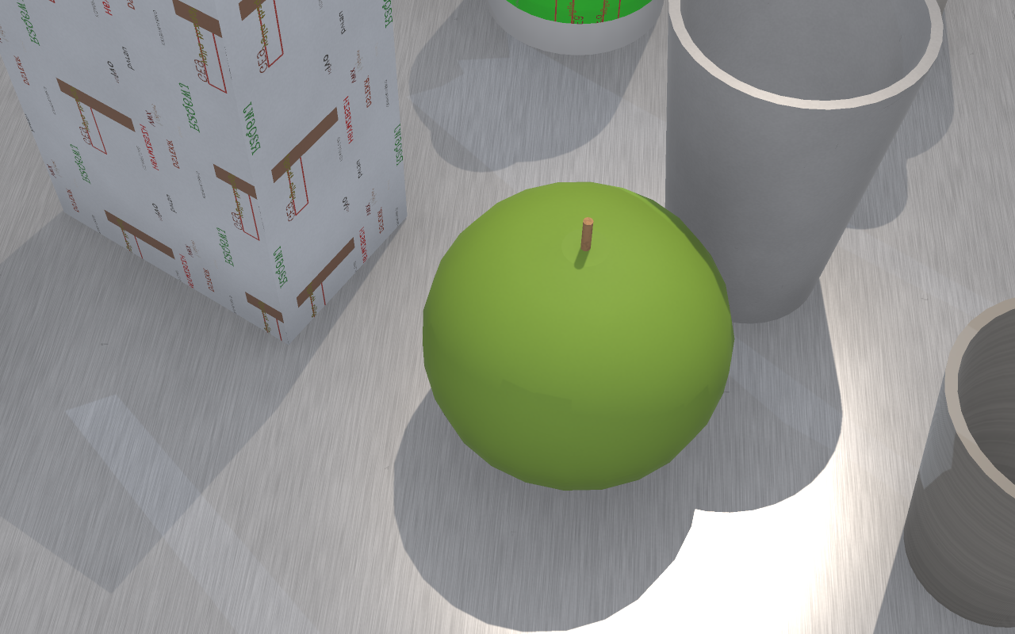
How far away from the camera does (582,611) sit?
1.171 feet

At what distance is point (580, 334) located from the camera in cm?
32.1

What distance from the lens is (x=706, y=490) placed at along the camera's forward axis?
1.243 feet

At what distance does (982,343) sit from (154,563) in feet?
0.740

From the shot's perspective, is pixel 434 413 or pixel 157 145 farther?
pixel 434 413

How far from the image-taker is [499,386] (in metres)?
0.327

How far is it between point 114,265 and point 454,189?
0.113 metres

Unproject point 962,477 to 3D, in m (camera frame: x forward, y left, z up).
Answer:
(0.308, -0.106, -0.037)

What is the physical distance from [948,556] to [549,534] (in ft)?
0.347

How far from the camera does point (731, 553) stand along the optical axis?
1.206 feet

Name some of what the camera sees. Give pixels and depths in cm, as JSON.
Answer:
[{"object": "cup", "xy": [781, 150], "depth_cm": 33.6}]

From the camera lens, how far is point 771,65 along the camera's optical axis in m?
0.394

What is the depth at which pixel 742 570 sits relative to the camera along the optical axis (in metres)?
0.365

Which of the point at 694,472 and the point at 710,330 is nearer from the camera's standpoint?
the point at 710,330

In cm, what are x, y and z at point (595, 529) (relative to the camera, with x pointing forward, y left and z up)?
(37.1, -2.5, -6.0)

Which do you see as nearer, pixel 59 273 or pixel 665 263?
pixel 665 263

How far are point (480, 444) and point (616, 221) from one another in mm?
67

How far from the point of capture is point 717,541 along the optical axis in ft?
1.212
